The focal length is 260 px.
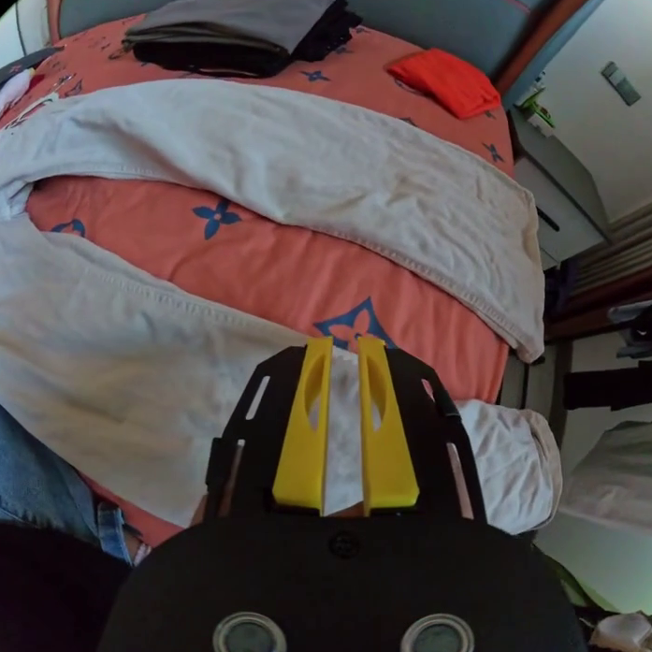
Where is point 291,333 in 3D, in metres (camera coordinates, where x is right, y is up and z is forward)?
(-0.027, -0.006, 0.206)

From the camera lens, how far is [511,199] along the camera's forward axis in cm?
33.0

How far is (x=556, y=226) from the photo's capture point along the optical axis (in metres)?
0.623

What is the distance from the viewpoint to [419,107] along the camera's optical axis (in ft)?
1.168

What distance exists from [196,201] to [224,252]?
0.072 m

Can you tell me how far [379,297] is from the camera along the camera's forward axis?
250 mm

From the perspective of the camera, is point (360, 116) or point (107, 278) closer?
point (107, 278)

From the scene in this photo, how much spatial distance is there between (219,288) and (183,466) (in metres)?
0.156

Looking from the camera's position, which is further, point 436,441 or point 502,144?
point 502,144

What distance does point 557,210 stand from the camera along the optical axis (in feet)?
1.877

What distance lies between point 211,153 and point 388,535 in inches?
13.12

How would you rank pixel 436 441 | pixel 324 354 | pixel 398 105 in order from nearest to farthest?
pixel 436 441
pixel 324 354
pixel 398 105

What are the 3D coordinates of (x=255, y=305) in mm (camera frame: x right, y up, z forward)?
(-62, 18, 228)

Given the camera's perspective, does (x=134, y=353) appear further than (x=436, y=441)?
Yes

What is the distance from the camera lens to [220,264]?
23.2 cm

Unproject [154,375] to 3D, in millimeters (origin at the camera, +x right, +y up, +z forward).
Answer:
(-137, -38, 185)

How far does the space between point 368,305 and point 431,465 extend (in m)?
0.194

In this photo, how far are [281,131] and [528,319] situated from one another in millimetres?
384

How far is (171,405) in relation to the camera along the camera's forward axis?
186 mm

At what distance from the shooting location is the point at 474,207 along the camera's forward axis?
11.67 inches

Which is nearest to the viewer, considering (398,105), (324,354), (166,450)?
(324,354)

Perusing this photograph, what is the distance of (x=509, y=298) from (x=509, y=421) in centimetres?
14.5

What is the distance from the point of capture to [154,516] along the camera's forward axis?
0.573ft
